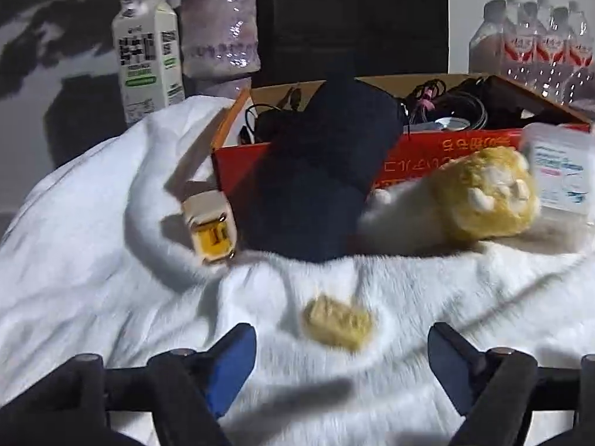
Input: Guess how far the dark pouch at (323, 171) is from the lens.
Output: 28.5 cm
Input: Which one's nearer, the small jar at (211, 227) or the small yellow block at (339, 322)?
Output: the small yellow block
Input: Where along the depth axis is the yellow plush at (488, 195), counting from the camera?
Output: 23.7 cm
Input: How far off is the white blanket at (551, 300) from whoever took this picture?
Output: 21.7 cm
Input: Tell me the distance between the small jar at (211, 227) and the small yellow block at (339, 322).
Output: 12.0 cm
